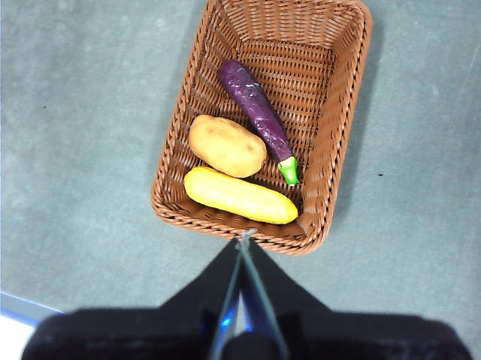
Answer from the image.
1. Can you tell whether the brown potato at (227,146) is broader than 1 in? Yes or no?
yes
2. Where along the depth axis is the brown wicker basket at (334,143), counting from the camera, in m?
0.353 m
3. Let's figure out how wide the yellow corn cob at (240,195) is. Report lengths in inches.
1.5 in
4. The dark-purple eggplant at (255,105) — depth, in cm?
38.1 cm
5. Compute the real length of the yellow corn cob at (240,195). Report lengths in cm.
13.2 cm
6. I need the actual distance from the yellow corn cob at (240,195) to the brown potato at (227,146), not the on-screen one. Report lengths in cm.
5.5 cm
